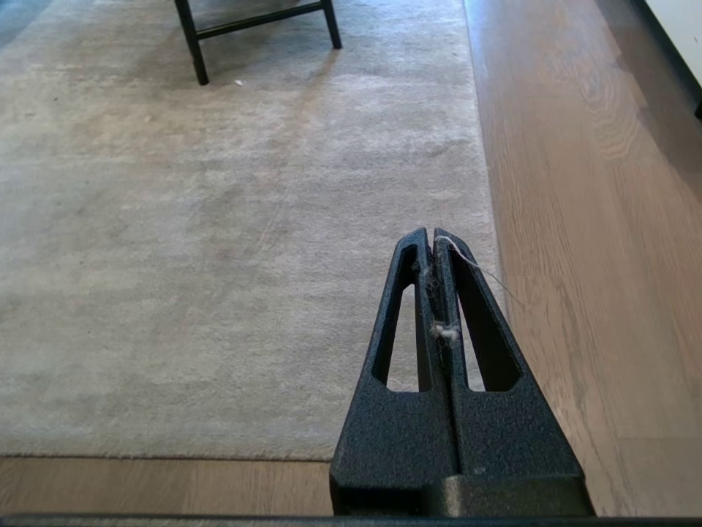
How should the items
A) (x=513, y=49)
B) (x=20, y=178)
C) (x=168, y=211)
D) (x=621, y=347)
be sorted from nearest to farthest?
1. (x=621, y=347)
2. (x=168, y=211)
3. (x=20, y=178)
4. (x=513, y=49)

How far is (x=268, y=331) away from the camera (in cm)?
84.7

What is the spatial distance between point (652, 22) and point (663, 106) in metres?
0.44

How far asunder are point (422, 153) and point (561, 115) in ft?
1.23

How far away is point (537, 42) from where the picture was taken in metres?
1.34

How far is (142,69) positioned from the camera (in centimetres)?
143.7

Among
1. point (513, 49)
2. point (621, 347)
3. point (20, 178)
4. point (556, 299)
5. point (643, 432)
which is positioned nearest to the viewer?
point (643, 432)

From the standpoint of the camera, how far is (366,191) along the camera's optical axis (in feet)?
3.38

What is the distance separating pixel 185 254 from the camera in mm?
977

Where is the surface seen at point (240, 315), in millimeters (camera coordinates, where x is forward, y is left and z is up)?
(874, 198, -96)

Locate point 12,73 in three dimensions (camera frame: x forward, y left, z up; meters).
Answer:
(1.492, 1.005, 0.566)

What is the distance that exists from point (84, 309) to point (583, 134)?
1132mm

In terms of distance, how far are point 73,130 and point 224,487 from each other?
1.03 meters

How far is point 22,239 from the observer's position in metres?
1.05

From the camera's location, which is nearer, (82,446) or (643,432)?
(643,432)

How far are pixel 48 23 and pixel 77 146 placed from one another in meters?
0.77

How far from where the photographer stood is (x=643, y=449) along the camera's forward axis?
0.65m

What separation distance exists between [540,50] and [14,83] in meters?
1.53

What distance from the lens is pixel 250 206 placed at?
1.04m

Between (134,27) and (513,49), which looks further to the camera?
(134,27)

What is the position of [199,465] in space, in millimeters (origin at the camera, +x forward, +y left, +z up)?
(733, 230, -310)

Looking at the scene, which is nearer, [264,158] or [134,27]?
[264,158]

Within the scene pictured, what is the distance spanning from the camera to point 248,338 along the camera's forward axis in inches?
33.22
